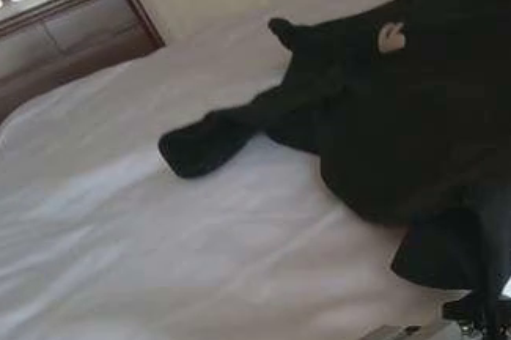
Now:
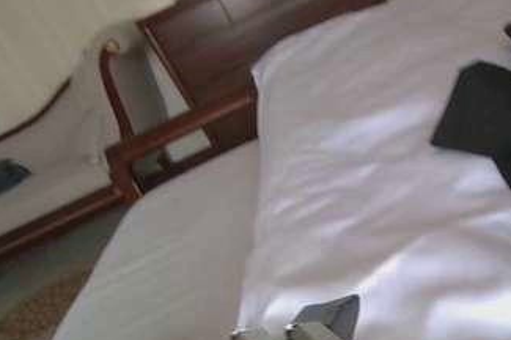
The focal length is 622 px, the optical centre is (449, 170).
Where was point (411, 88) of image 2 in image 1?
[153, 132]
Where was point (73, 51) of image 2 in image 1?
out of view
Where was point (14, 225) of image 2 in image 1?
out of view
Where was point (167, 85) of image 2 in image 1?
out of view
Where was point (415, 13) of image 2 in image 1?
[183, 56]
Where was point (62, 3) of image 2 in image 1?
out of view
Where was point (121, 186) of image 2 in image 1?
out of view
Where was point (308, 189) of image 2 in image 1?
out of view
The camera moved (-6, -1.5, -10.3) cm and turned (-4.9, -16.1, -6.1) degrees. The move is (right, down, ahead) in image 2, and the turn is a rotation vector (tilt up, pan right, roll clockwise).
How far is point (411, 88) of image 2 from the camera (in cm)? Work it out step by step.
In image 1: (153, 132)
Lens distortion: small
Corrected for the turn = (153, 132) rotated by (4.9, 16.1, 6.1) degrees = (352, 63)
Disparity in x = 352 - 411 = -59 px
Pixels from centre = 352 - 449 = -97 px
Depth = (focal length * move right - pixels from centre * move ahead) / disparity = (622 * (-6) - (-97) * (-10.3)) / (-59) = (-3732 - 999.1) / (-59) = -4731.1 / (-59) = 80.2 cm
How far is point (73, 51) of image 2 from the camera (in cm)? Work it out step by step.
In image 1: out of view, so can't triangulate
Depth: about 334.8 cm
